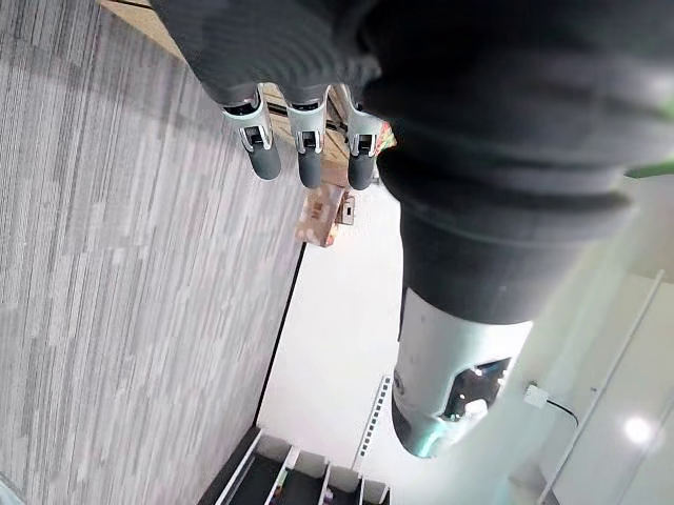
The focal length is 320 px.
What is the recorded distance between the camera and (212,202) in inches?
55.72

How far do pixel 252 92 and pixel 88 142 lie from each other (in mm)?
984

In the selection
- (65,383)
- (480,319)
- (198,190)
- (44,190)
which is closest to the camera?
(480,319)

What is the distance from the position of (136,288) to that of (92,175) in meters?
0.441

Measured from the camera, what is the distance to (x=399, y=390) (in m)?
0.108

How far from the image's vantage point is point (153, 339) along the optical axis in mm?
1329

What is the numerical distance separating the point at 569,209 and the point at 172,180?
129.6 cm

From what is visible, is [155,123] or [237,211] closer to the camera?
[155,123]

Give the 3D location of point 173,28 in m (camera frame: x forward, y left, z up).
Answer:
(0.076, 0.042, 0.056)

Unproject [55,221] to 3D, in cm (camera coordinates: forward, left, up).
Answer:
(80.1, 73.4, 10.2)

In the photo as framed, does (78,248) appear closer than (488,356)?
No

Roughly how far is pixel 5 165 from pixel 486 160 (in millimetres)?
981

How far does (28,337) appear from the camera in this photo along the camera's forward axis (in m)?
0.829

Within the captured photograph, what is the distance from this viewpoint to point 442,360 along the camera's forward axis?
0.294 feet

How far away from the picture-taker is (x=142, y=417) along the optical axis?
142.9 centimetres

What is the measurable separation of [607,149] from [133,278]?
132.2 cm

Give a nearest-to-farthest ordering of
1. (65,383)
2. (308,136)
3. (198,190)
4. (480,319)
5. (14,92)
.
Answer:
(480,319) → (308,136) → (14,92) → (65,383) → (198,190)

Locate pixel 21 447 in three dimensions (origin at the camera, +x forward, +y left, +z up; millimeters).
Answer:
(897, 939, -538)

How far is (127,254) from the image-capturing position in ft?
3.465

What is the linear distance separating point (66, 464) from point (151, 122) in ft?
3.898

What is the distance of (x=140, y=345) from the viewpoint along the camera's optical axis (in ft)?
4.155

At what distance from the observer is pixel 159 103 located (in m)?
0.982

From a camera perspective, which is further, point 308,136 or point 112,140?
point 112,140
